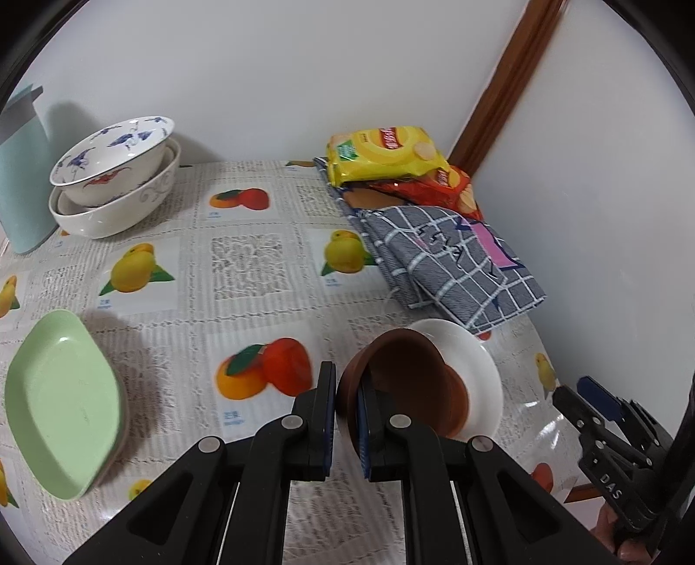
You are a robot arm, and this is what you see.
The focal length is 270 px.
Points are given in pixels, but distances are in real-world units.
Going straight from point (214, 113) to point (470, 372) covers 0.486 m.
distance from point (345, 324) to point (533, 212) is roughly 0.475 m
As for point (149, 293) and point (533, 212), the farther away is point (533, 212).
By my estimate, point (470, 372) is 0.225 m from the camera.
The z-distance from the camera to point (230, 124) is 0.329 m.
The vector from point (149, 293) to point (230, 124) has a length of 0.299 m.
